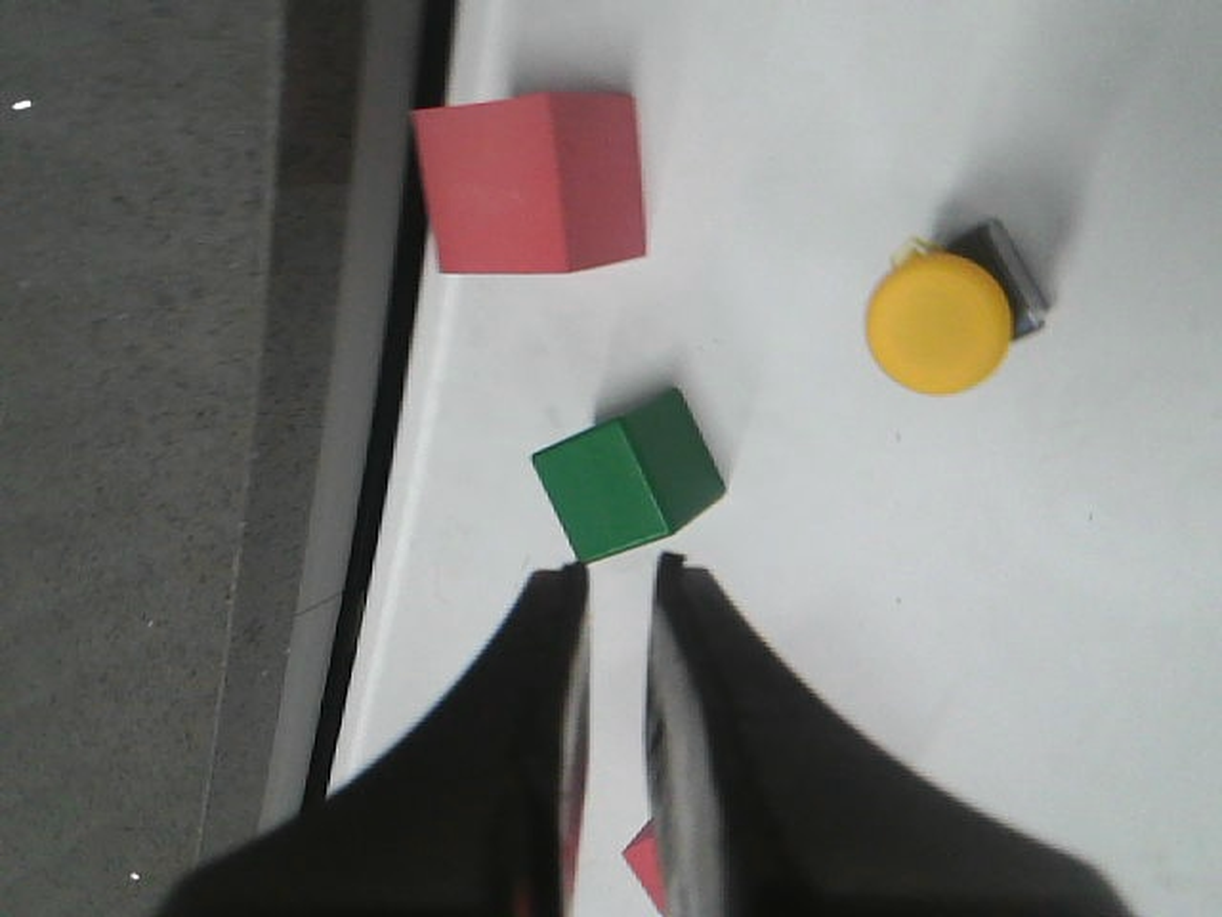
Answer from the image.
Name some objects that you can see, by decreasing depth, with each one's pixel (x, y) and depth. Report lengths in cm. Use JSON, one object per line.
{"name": "green cube", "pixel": [631, 480], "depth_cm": 34.4}
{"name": "red cube", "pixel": [531, 182], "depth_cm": 31.8}
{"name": "yellow ball", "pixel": [940, 321], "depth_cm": 24.7}

